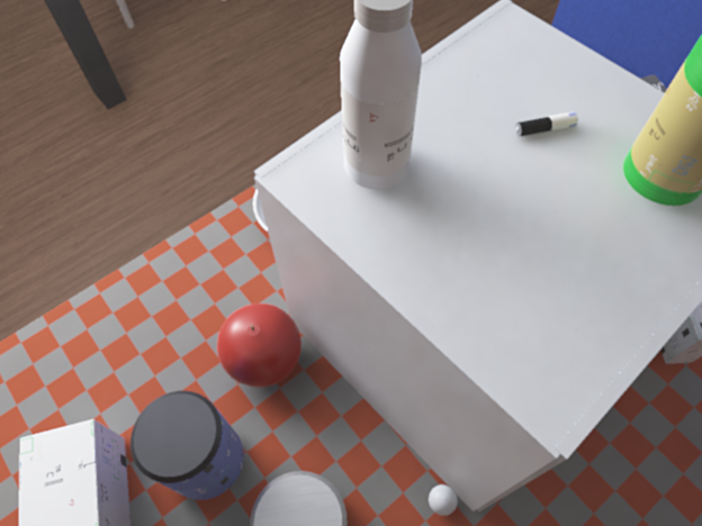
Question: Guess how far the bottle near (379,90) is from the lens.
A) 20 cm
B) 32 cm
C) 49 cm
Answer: B)

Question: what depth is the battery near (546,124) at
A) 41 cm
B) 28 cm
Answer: A)

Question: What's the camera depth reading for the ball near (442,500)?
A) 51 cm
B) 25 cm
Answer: A)

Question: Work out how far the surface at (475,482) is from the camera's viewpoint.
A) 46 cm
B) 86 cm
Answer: A)

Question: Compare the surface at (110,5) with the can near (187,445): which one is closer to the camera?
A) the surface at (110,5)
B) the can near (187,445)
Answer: B)

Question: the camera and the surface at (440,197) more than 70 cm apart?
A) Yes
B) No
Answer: B)

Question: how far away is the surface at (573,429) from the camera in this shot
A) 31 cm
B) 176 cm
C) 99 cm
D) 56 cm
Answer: A)

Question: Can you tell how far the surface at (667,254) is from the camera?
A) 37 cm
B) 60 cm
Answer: A)

